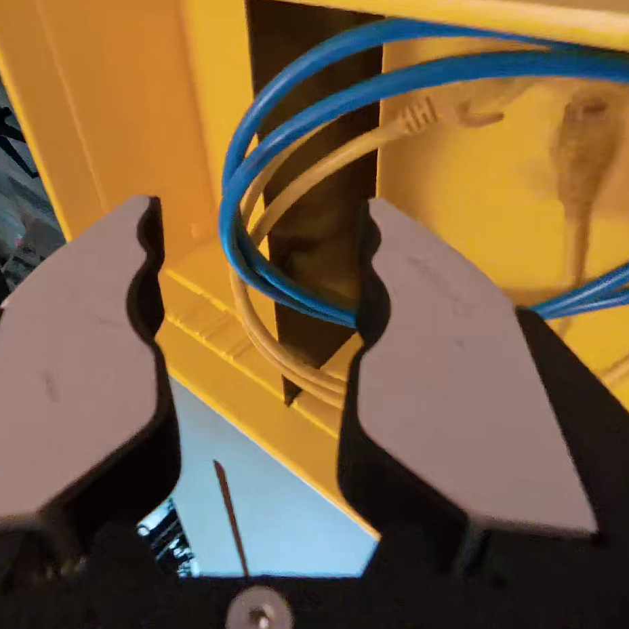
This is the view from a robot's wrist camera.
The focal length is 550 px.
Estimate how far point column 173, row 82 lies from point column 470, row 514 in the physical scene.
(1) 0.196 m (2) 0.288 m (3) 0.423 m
2

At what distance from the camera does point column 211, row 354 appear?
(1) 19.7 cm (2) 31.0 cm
2

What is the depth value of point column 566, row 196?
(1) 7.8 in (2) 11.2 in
1

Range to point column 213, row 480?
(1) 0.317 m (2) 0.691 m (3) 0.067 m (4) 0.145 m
2

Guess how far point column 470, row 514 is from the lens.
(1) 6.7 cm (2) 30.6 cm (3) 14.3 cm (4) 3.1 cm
1

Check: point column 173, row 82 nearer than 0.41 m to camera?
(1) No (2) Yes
2

